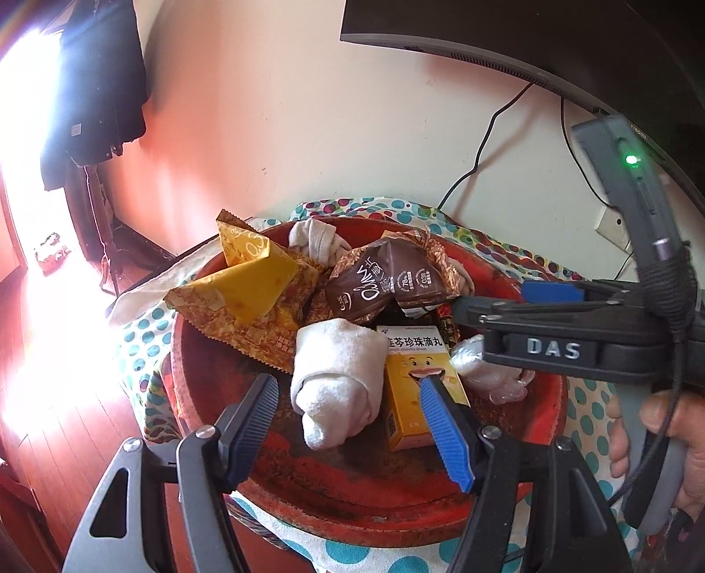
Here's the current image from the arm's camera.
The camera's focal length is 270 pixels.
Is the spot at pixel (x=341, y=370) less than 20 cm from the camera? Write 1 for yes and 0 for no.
1
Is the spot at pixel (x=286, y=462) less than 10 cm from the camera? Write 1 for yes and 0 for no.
0
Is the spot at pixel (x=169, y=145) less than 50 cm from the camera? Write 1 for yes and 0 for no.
0
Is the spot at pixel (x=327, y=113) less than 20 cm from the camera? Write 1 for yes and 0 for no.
0
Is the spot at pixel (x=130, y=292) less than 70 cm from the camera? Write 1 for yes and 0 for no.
1
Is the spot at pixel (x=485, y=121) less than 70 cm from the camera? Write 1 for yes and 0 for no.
1
